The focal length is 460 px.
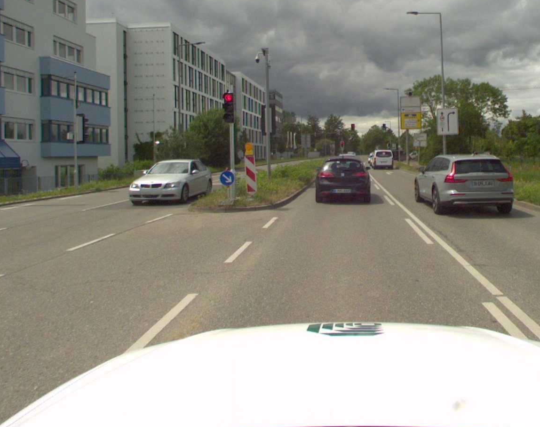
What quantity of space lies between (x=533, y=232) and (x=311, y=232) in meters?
4.13

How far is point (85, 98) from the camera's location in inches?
1728

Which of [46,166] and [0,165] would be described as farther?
[46,166]

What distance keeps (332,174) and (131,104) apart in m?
54.1

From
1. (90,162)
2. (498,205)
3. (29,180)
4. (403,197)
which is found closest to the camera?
(498,205)

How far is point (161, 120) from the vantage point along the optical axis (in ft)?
202

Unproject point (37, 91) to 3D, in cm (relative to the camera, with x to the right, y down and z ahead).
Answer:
(-1830, -992, 3900)

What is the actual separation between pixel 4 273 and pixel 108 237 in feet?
8.75

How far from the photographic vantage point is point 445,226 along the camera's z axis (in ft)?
29.0

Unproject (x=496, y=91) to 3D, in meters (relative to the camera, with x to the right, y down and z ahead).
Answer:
(31.64, -16.51, 58.01)

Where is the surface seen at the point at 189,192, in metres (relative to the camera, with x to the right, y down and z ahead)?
(-2.60, -0.75, 16.14)

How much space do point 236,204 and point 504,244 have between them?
7.24 metres

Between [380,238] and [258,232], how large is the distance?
2462mm

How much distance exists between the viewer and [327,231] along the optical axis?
899 centimetres

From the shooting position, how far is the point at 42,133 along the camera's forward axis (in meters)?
39.6

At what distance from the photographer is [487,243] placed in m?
7.27

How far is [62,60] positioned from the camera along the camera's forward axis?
41692 mm

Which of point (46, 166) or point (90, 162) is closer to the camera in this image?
point (46, 166)

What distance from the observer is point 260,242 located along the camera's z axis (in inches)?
320

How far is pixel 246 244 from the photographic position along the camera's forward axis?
316 inches

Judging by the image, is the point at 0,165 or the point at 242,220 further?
the point at 0,165

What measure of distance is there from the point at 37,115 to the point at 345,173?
33752mm

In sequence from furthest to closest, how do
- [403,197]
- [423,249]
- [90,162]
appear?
[90,162] → [403,197] → [423,249]
